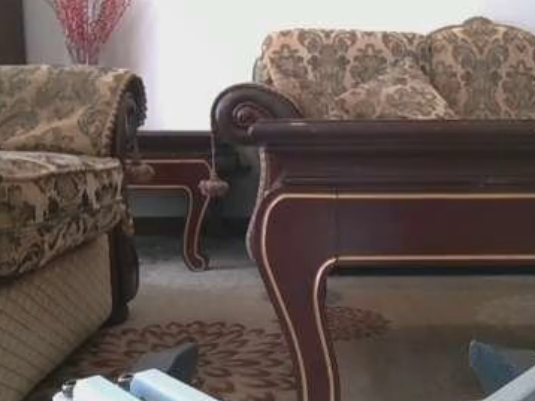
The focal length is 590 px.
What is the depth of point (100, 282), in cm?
135.9
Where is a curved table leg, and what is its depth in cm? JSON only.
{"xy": [292, 240], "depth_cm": 85.3}
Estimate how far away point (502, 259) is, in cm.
86.4
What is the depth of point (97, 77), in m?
1.45
